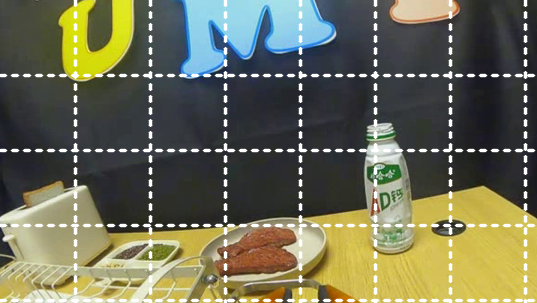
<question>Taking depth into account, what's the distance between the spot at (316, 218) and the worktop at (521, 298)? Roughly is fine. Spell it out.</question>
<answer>Four hundred eight millimetres</answer>
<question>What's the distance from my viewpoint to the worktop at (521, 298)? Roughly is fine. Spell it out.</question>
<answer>One hundred eighty-three millimetres</answer>
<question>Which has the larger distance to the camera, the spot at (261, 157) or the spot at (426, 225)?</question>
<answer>The spot at (261, 157)</answer>
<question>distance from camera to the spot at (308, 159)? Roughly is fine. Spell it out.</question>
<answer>Five hundred eighty-six millimetres</answer>
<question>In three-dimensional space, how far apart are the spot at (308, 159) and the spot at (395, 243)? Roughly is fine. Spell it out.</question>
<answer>Two hundred seventy-six millimetres</answer>
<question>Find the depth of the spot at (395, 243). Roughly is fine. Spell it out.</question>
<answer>Three hundred fifty-one millimetres</answer>
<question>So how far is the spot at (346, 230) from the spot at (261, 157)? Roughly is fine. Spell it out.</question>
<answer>Two hundred thirty-six millimetres</answer>
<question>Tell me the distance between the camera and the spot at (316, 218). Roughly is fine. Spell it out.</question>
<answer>Five hundred sixty-three millimetres</answer>
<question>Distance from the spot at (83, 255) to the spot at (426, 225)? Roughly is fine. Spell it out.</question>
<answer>Six hundred twenty-seven millimetres</answer>
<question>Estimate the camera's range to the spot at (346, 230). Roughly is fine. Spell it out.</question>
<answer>Four hundred seventy-two millimetres</answer>
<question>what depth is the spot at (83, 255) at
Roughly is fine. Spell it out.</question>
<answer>Four hundred ninety-four millimetres</answer>
